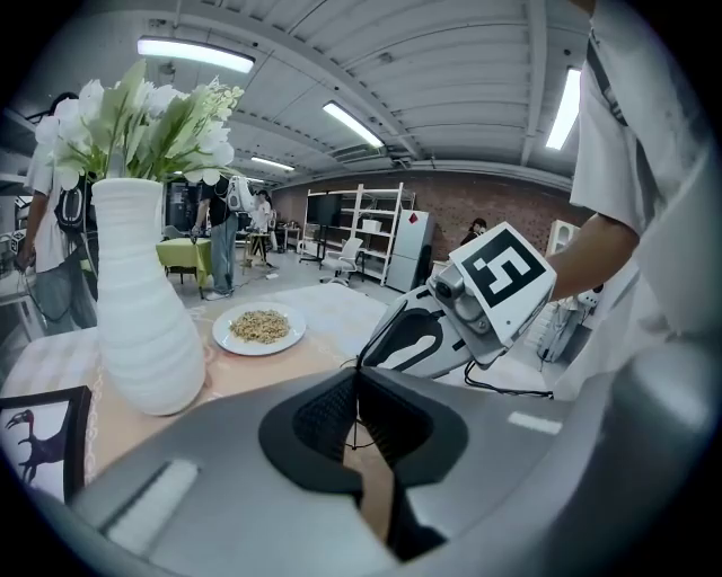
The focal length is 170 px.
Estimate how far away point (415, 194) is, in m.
3.278
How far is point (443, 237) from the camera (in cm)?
305.5
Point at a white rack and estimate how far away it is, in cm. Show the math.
Pixel: (367, 198)
Edge pixels: (349, 235), (408, 190)
Span in the image = √((408 - 349)² + (235 - 190)²) = 74 px
True span ≈ 158.4 cm
Depth = focal length · true span / span in the image = 170 · 158.4 / 74 = 363.9 cm
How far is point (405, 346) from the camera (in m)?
0.189
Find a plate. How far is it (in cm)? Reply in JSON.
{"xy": [223, 337], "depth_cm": 20.7}
